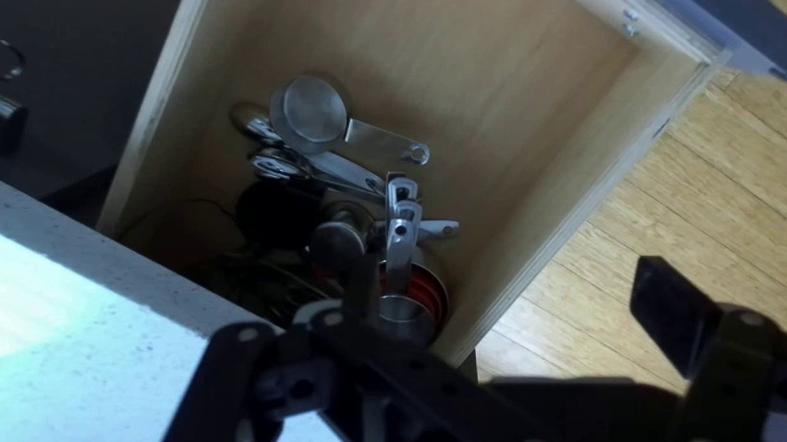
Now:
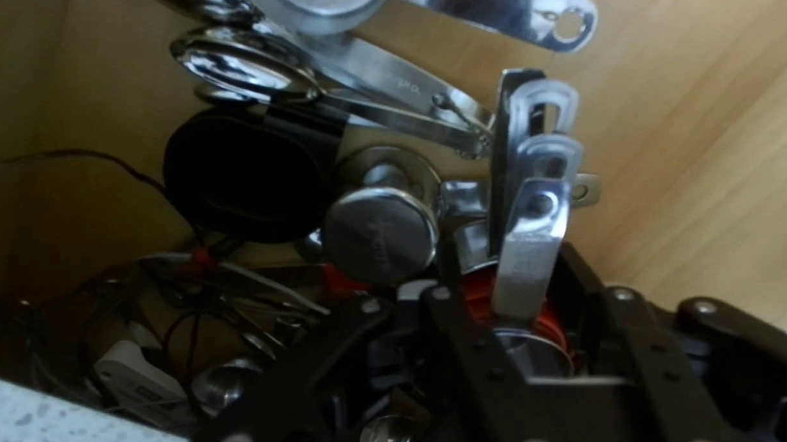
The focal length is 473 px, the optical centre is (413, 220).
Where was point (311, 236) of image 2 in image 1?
[306, 248]
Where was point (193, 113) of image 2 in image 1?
[252, 182]
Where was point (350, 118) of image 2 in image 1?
[327, 188]
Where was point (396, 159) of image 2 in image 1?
[350, 208]
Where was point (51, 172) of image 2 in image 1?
[181, 208]
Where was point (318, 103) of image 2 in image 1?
[312, 180]
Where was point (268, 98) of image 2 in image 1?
[288, 177]
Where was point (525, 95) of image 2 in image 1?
[393, 183]
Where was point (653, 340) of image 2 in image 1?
on the gripper
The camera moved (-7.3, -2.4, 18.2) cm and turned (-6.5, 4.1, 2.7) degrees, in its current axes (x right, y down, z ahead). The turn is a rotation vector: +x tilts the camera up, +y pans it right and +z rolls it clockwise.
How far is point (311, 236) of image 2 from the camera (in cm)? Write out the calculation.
Same point in image 1: (306, 248)
Lens distortion: small
Without the rotation = (306, 248) rotated by (6.5, -4.1, -2.7) degrees = (270, 200)
Disparity in x = 270 - 311 = -41 px
Pixels from centre = 270 - 413 = -143 px
Depth = (focal length * move right - pixels from centre * move ahead) / disparity = (473 * (-7.3) - (-143) * 18.2) / (-41) = (-3452.9 - (-2602.6)) / (-41) = -850.3 / (-41) = 20.7 cm
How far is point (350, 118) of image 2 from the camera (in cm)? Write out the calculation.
Same point in image 1: (327, 188)
Lens distortion: small
Without the rotation = (327, 188) rotated by (6.5, -4.1, -2.7) degrees = (287, 138)
Disparity in x = 287 - 350 = -63 px
Pixels from centre = 287 - 413 = -126 px
Depth = (focal length * move right - pixels from centre * move ahead) / disparity = (473 * (-7.3) - (-126) * 18.2) / (-63) = (-3452.9 - (-2293.2)) / (-63) = -1159.7 / (-63) = 18.4 cm
